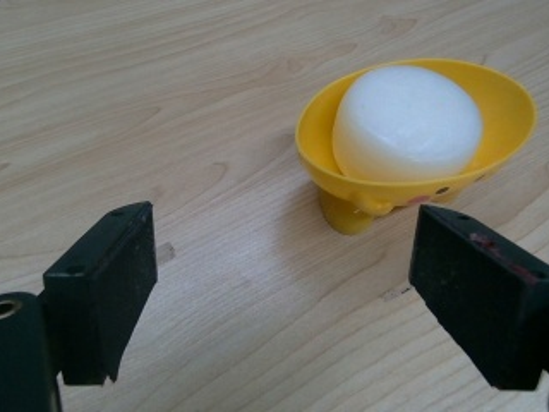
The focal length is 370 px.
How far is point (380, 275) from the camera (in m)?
0.195
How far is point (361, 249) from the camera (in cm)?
20.2
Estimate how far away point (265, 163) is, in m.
0.229
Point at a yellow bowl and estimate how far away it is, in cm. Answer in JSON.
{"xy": [357, 201], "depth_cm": 17.0}
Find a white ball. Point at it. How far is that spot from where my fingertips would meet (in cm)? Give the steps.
Where the fingertips would meet: at (278, 231), depth ≈ 11.4 cm
White ball: at (407, 127), depth ≈ 16.2 cm
Ahead = object depth - fingertip depth = 16.2 - 11.4 = 4.8 cm
Right of the fingertips ≈ 6.0 cm
Down from the fingertips ≈ -4.2 cm
Total distance = sqrt(ahead^2 + right^2 + down^2) = sqrt(4.8^2 + 6.0^2 + (-4.2)^2) = 8.8 cm
